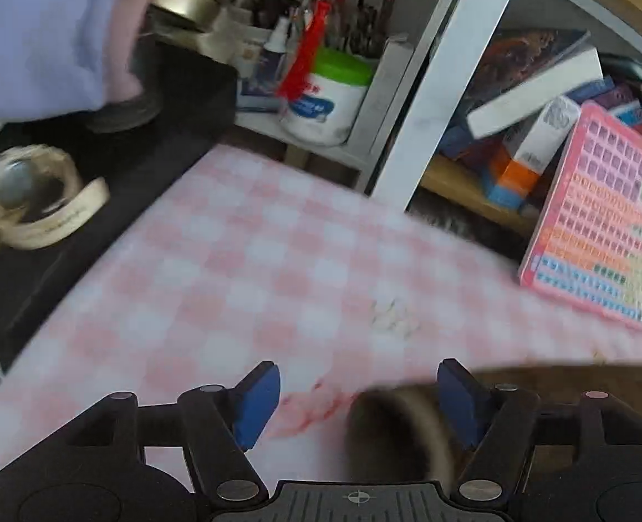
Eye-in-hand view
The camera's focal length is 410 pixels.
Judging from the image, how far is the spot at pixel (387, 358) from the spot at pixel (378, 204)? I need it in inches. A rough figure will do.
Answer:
8 inches
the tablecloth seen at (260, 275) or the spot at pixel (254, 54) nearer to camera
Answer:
the tablecloth seen at (260, 275)
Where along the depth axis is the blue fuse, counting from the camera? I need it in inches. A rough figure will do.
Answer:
no blue fuse in this image
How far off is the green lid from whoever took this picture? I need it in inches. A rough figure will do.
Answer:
15 inches
